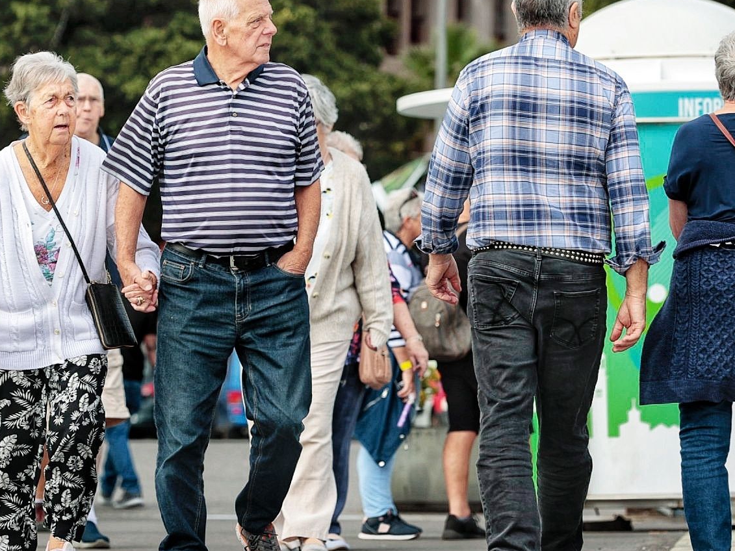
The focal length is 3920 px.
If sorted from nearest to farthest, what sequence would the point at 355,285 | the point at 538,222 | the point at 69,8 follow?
the point at 538,222
the point at 355,285
the point at 69,8

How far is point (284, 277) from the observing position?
12.9 m

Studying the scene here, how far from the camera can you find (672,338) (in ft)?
41.5

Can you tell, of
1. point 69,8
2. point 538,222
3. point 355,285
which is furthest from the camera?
point 69,8

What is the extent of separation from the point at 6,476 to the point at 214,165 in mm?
1477

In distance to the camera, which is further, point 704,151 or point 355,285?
point 355,285

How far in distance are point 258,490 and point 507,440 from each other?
1154mm

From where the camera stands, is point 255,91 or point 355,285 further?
point 355,285

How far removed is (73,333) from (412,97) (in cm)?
907

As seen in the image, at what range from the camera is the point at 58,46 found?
233 ft

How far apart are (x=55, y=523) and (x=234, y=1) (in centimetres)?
192

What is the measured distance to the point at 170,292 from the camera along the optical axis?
12798 mm

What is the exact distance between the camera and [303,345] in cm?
1300

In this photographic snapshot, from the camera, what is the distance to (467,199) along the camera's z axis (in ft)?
47.4

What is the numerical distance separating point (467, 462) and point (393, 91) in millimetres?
57647

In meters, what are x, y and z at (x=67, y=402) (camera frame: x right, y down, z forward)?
(-1.02, 0.43, 13.29)

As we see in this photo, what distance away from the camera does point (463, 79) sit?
12536 millimetres

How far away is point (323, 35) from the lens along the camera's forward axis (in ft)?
242

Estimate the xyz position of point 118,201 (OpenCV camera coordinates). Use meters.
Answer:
(-0.82, -0.24, 12.88)

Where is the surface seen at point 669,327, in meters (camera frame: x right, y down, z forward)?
(0.98, 0.17, 12.70)

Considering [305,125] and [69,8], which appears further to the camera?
[69,8]

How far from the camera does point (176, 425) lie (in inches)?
499

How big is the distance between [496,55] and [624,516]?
30.5 ft
